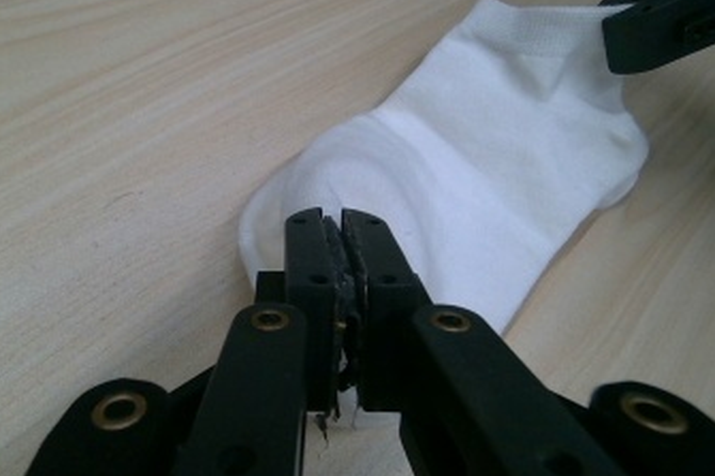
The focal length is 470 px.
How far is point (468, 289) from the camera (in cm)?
14.2
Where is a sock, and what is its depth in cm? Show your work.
Position in the image: (498, 148)
Opposite edges: (393, 93), (543, 268)
Apparent size = √((543 − 393)² + (268 − 93)²) = 230 px
True size ≈ 8.2 cm
Distance = focal length × true size ÷ apparent size = 470 × 8.2 ÷ 230 = 16.8 cm
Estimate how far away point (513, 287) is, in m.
0.148
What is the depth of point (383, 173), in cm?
14.1
